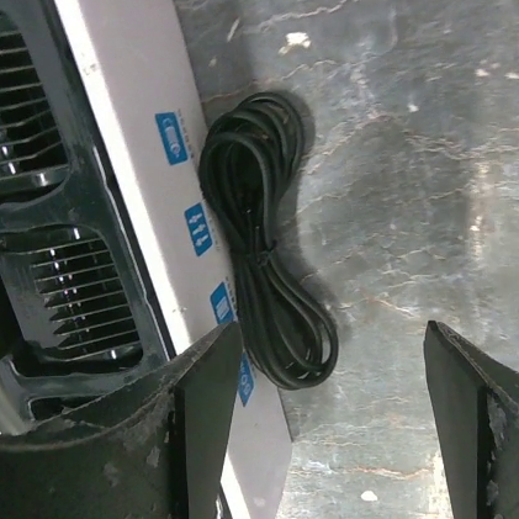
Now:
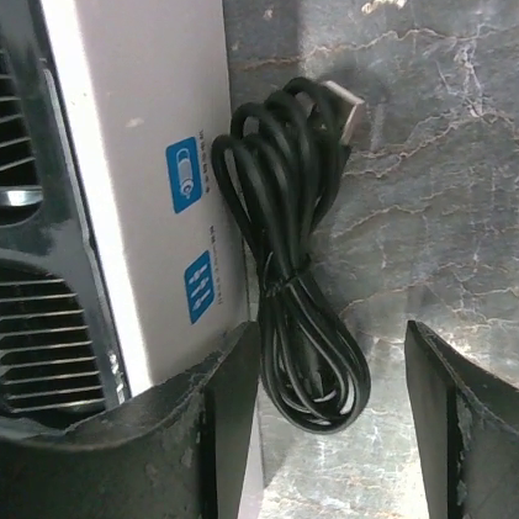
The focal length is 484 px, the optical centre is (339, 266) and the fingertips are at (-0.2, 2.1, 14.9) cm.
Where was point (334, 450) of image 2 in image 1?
[308, 414]
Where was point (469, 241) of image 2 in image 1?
[385, 214]
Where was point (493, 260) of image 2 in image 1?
[407, 227]
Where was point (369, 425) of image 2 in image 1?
[333, 386]
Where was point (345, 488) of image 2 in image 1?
[323, 449]
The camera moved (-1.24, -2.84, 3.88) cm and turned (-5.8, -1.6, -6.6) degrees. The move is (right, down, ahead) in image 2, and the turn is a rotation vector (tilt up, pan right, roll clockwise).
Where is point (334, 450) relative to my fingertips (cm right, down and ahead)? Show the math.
Match in image 1: (308, 414)
Lens distortion: small
Corrected for the turn = (308, 414) rotated by (5.8, 1.6, 6.6) degrees = (309, 358)
Parallax in y = 358 − 450 = -92 px
Pixels from centre = 358 − 266 = 92 px
Depth = (focal length × move down − pixels from centre × move ahead) / parallax = (484 × (-2.84) − 92 × 3.88) / (-92) = (-1374.56 − 356.96) / (-92) = -1731.52 / (-92) = 18.8 cm
Right of the camera = (x − centre x) × depth / focal length = (334 − 339) × 18.8 / 484 = -0.2 cm
Down from the camera = (y − centre y) × depth / focal length = (450 − 266) × 18.8 / 484 = 7.1 cm
From the fingertips = (right, down, depth) − fingertips = (-0.2, 7.1, 18.8) − (-0.2, 2.1, 14.9) = (0.0, 5.0, 3.9) cm
Between the fingers? no
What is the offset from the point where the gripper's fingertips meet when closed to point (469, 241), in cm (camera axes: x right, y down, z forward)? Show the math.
Match in image 1: (385, 214)
Lens distortion: small
Corrected for the turn = (385, 214) rotated by (5.8, 1.6, 6.6) degrees = (408, 170)
Parallax in y = 170 − 241 = -71 px
Pixels from centre = 170 − 266 = -96 px
Depth = (focal length × move down − pixels from centre × move ahead) / parallax = (484 × (-2.84) − (-96) × 3.88) / (-71) = (-1374.56 − (-372.48)) / (-71) = -1002.08 / (-71) = 14.1 cm
Right of the camera = (x − centre x) × depth / focal length = (469 − 339) × 14.1 / 484 = 3.8 cm
Down from the camera = (y − centre y) × depth / focal length = (241 − 266) × 14.1 / 484 = -0.7 cm
From the fingertips = (right, down, depth) − fingertips = (3.8, -0.7, 14.1) − (-0.2, 2.1, 14.9) = (4.0, -2.8, -0.8) cm
Between the fingers? no
